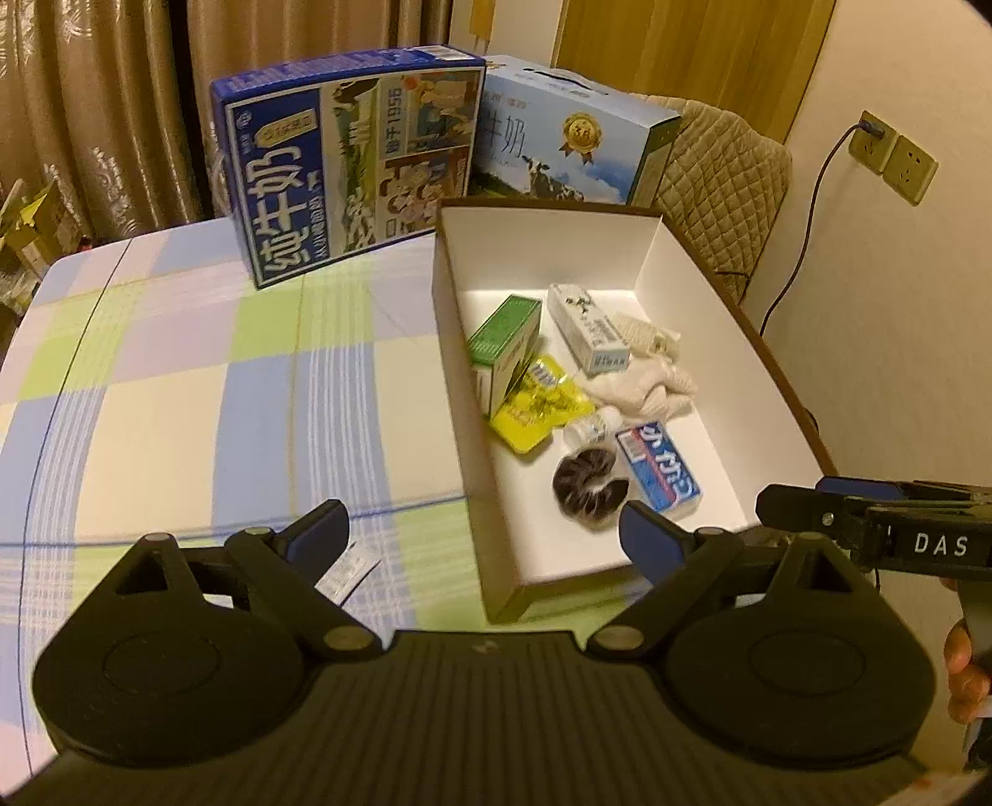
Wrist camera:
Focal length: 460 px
Input: From the green carton at 504,335, how far is the yellow pouch at 539,409 in m?
Output: It's about 0.073 m.
Input: From the camera, how far is the blue-and-white pack at 658,467 in m?
Output: The camera is 0.349 m from the blue-and-white pack at 658,467.
Input: Which of these is closer to the viewer: the white tube box at 588,335 or the small white sachet at 346,574?
Output: The small white sachet is closer.
Input: What's the white tube box at 588,335's width in m?
Output: I'd put it at 0.048 m.
Input: Estimate how far from the lens the white open box at 713,298 is. [m]
Output: I'd say 0.389 m.
